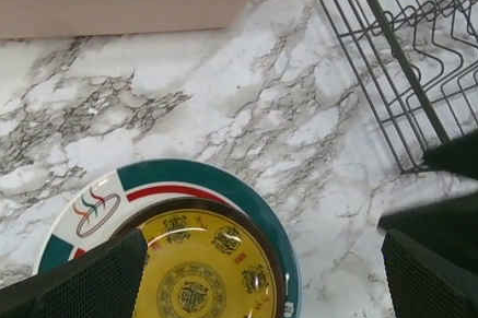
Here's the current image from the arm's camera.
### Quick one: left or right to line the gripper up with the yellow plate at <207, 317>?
left

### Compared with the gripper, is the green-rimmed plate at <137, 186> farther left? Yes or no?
yes

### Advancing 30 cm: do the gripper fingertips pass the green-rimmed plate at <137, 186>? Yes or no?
yes

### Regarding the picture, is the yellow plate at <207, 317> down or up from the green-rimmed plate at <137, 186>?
down

